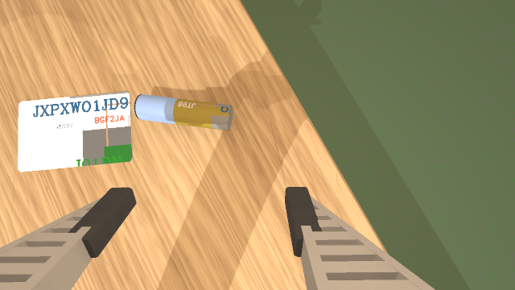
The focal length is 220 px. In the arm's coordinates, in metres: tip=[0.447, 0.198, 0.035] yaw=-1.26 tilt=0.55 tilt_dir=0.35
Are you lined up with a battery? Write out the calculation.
Battery: at (183, 112)
Where the gripper would land: (232, 182)
Error right in the picture ≈ -0.031 m
Error up in the picture ≈ 0.049 m
Picture right, in the arm's axes = (cos(yaw), sin(yaw)) = (cos(-1.26), sin(-1.26)) = (0.306, -0.952)
Picture up, in the arm's axes = (-sin(yaw), cos(yaw)) = (0.952, 0.306)
Move = error right * picture right + error up * picture up = -0.031 * (0.306, -0.952) + 0.049 * (0.952, 0.306) = (0.037, 0.045) m
New position = tip + move = (0.447, 0.198) + (0.037, 0.045) = (0.484, 0.243) m
Distance to move = sqrt(0.037^2 + 0.045^2) = 0.058 m
Lined up (within 0.02 m)? 0.058 >= 0.02, so no
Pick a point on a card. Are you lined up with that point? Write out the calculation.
Card: at (75, 131)
Where the gripper would land: (232, 182)
Error right in the picture ≈ -0.118 m
Error up in the picture ≈ 0.038 m
Picture right, in the arm's axes = (cos(yaw), sin(yaw)) = (cos(-1.26), sin(-1.26)) = (0.306, -0.952)
Picture up, in the arm's axes = (-sin(yaw), cos(yaw)) = (0.952, 0.306)
Move = error right * picture right + error up * picture up = -0.118 * (0.306, -0.952) + 0.038 * (0.952, 0.306) = (0.000, 0.124) m
New position = tip + move = (0.447, 0.198) + (0.000, 0.124) = (0.447, 0.322) m
Distance to move = sqrt(0.000^2 + 0.124^2) = 0.124 m
Lined up (within 0.02 m)? 0.124 >= 0.02, so no
